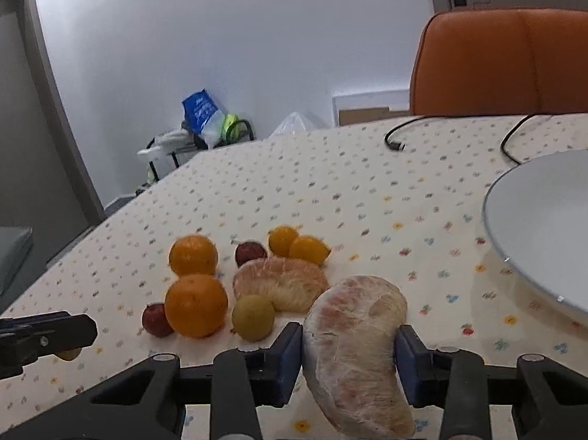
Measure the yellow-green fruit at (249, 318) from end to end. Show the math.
Real span ~ 2.6 cm
Edge pixels: (231, 318), (274, 318)
Apparent span = 274 - 231 = 43 px
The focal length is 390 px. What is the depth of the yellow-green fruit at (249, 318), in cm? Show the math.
Distance from the camera = focal length * real span / apparent span = 390 * 2.6 / 43 = 23.6 cm
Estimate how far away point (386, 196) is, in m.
0.348
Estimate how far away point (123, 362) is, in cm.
22.4
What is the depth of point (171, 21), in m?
1.698
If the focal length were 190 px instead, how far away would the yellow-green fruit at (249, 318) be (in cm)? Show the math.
Distance from the camera = focal length * real span / apparent span = 190 * 2.6 / 43 = 11.5 cm
